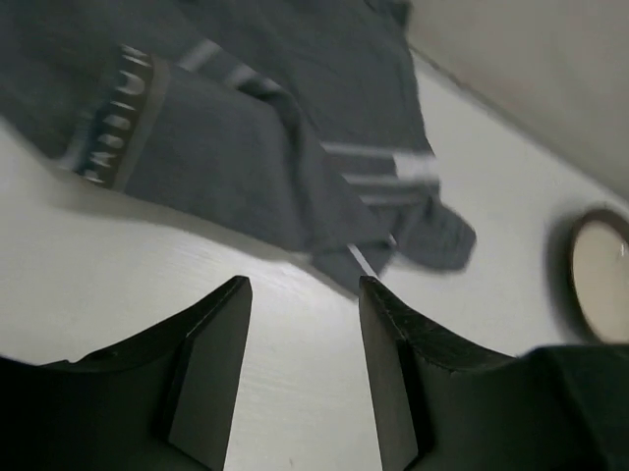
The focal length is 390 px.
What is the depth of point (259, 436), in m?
0.301
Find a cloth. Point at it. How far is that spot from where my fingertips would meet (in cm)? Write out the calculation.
Where the fingertips would meet: pixel (302, 282), depth ~ 14.9 cm
Cloth: pixel (278, 169), depth ~ 33.6 cm
Ahead = object depth - fingertip depth = 33.6 - 14.9 = 18.7 cm
Right of the fingertips ~ -2.8 cm
Down from the fingertips ~ -7.9 cm
Distance = sqrt(ahead**2 + right**2 + down**2) = sqrt(18.7**2 + (-2.8)**2 + (-7.9)**2) = 20.5 cm
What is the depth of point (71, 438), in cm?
4.8
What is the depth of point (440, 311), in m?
0.415
